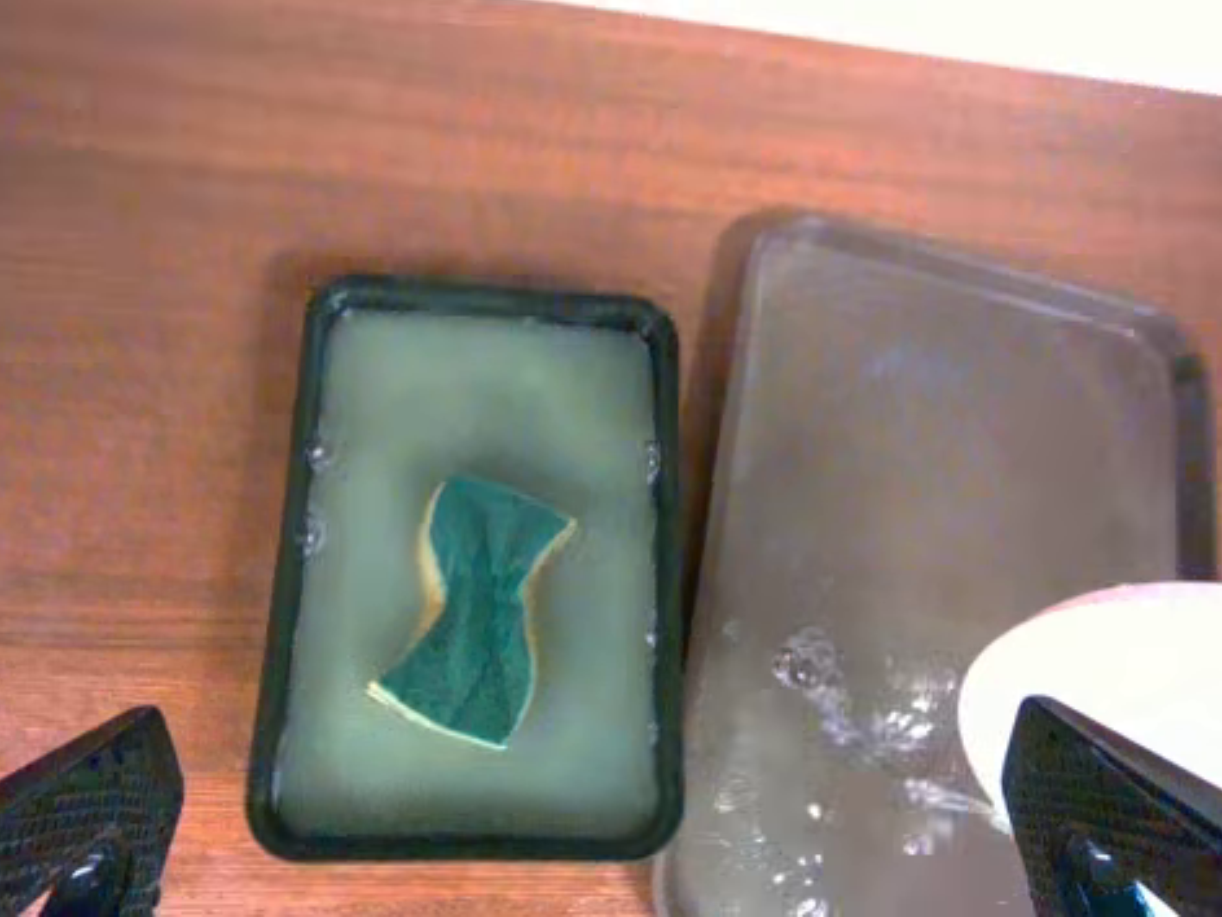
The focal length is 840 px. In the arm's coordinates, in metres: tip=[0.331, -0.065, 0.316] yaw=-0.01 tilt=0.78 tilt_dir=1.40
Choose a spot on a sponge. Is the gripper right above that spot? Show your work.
Sponge: pixel (459, 682)
Spot straight below the gripper: (489, 729)
Offset right in the image ≈ -0.014 m
Offset up in the image ≈ 0.021 m
Image right, in the arm's axes = (cos(yaw), sin(yaw)) = (cos(-0.01), sin(-0.01)) = (1.000, -0.010)
Image up, in the arm's axes = (-sin(yaw), cos(yaw)) = (0.010, 1.000)
Move = offset right × image right + offset up × image up = -0.014 × (1.000, -0.010) + 0.021 × (0.010, 1.000) = (-0.014, 0.021) m
Target = tip + move = (0.331, -0.065) + (-0.014, 0.021) = (0.317, -0.044) m
Distance to move = √((-0.014)² + 0.021²) = 0.025 m
Lined up (within 0.02 m)? 0.025 ≥ 0.02, so no
